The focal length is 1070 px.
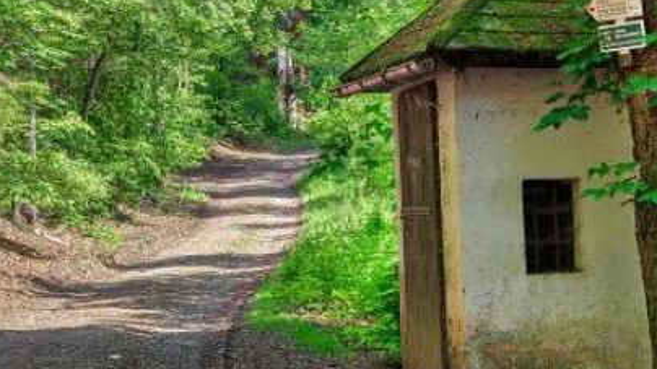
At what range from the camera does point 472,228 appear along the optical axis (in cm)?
969

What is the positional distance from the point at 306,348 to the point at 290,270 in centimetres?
653

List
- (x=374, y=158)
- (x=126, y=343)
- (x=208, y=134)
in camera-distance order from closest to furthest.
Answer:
(x=126, y=343)
(x=374, y=158)
(x=208, y=134)

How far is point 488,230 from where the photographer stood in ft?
31.8

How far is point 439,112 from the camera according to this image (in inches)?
395

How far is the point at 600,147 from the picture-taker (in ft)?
32.6

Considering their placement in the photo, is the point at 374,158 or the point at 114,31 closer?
the point at 374,158

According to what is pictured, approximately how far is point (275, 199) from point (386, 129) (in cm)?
1816

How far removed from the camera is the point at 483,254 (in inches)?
381

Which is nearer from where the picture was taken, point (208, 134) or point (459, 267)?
point (459, 267)

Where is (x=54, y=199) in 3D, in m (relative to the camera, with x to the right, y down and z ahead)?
(-5.16, 0.28, 20.25)

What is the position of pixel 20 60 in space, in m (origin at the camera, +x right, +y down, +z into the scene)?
(-6.43, -2.58, 22.45)

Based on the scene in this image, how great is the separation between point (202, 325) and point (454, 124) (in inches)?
286

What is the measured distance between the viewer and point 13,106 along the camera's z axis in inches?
748

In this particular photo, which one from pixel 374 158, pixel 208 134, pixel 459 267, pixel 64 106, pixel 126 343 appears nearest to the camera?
pixel 459 267

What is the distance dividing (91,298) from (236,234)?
356 inches

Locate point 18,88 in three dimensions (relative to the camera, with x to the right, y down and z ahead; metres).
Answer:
(-5.37, -1.66, 18.66)

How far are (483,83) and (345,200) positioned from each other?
18.0 metres

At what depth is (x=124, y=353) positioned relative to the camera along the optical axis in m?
13.0

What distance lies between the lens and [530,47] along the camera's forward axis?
9.40m

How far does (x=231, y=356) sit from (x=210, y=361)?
0.42m

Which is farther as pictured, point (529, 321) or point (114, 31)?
point (114, 31)

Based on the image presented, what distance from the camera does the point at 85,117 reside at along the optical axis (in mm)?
26028
